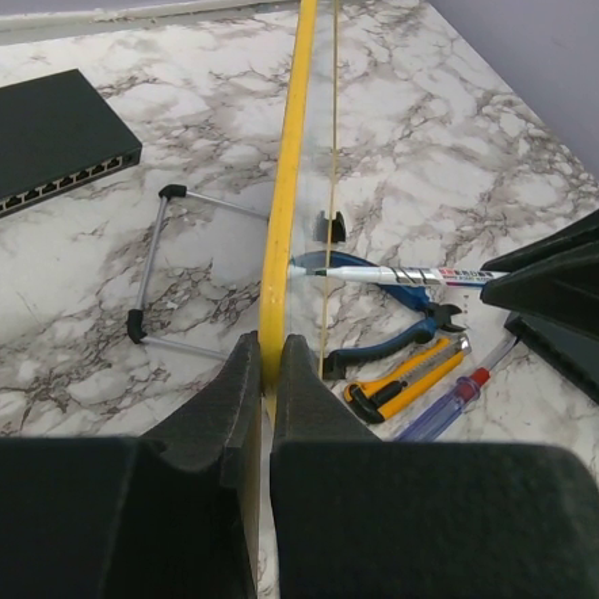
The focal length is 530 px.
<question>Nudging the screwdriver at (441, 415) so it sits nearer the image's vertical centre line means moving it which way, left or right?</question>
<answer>left</answer>
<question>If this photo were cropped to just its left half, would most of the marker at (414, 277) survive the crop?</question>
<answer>no</answer>
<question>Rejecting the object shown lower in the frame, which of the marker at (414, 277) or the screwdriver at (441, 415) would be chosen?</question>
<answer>the marker</answer>
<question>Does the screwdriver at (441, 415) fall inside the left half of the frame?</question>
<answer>no</answer>
